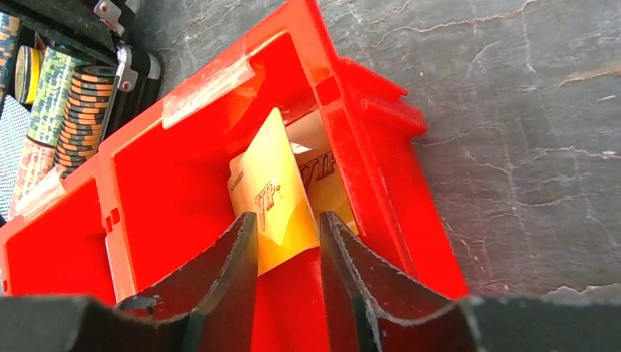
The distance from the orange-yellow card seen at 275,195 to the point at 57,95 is 21.6 cm.
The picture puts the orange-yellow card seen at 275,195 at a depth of 17.0 cm.
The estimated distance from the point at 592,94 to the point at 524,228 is 5.4 cm.
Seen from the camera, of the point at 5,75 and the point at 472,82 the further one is the point at 5,75.
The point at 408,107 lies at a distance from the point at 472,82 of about 3.2 cm.
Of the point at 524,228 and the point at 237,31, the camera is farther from the point at 237,31.
